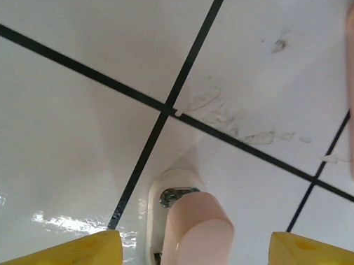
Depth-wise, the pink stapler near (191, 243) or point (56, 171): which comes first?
The pink stapler near (191, 243).

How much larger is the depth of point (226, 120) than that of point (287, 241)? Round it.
2 inches.

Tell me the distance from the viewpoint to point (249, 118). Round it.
5 inches.

